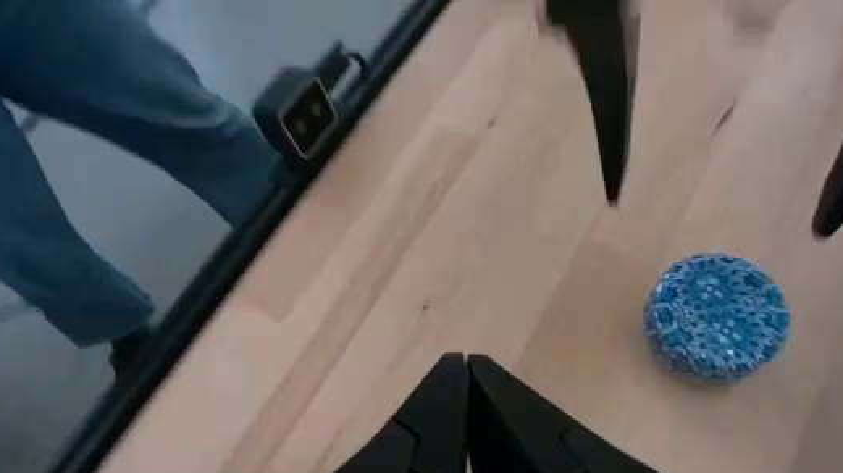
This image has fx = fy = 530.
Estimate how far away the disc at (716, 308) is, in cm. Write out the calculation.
Physical size ≈ 6.5 cm
Opposite edges: (716, 254), (716, 380)
Apparent size = 380 - 254 = 126 px
Distance = focal length × physical size / apparent size = 530 × 6.5 / 126 = 27.3 cm
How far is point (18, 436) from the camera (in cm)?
118.4
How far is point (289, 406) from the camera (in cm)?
31.2
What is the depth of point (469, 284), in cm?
32.5
